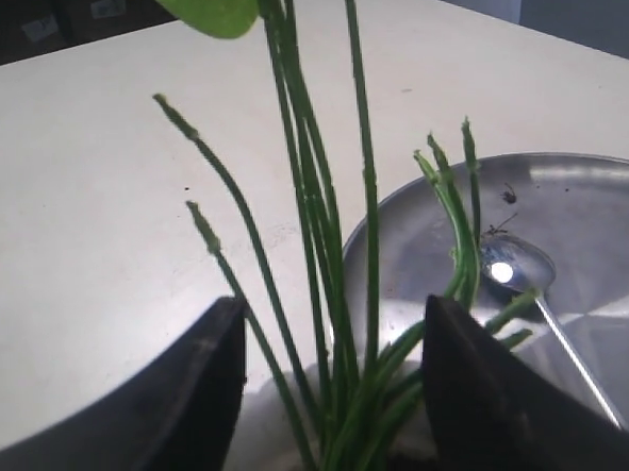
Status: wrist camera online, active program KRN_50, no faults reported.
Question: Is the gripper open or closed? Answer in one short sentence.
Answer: The gripper is open, with a gap between its two dark fingers.

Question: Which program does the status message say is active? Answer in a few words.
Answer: KRN_50

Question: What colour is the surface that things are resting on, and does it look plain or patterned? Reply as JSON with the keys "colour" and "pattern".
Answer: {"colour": "off-white", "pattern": "plain"}

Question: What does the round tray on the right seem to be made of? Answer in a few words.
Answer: Shiny grey metal

Question: How far does the arm still need to advance before the fingertips are even with the steel plate located at (616, 200)?
Answer: about 8.1 inches

